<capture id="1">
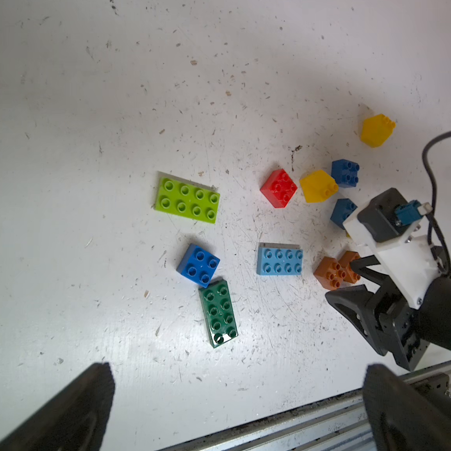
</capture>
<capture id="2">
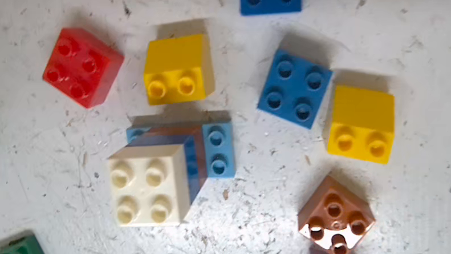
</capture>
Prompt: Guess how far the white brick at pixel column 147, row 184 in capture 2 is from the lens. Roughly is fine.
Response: 7 inches

